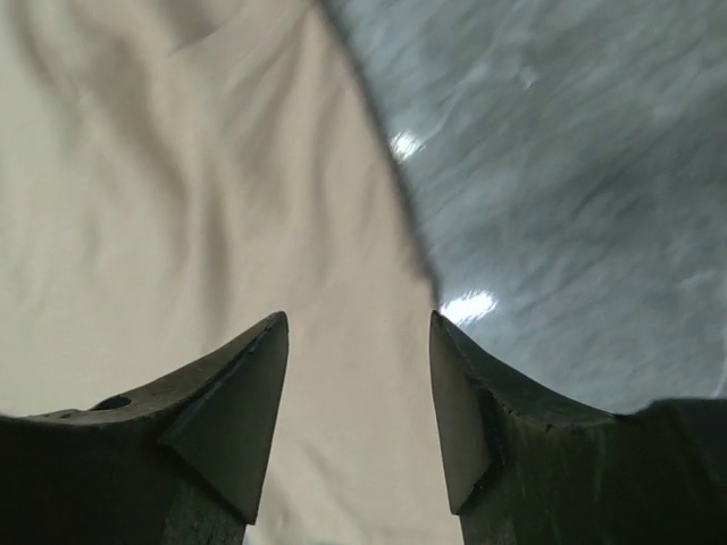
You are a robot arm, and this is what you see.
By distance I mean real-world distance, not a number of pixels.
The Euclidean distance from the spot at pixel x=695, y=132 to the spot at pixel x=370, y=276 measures 15.0cm.
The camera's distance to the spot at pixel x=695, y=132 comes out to 16.7cm.
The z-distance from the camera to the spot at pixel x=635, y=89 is 17.0cm.
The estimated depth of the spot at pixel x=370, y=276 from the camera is 23.3cm.
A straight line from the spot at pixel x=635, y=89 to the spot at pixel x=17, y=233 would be 39.9cm long.
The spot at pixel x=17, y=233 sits 32.7cm from the camera.
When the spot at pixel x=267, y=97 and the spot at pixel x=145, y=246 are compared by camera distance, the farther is the spot at pixel x=145, y=246.
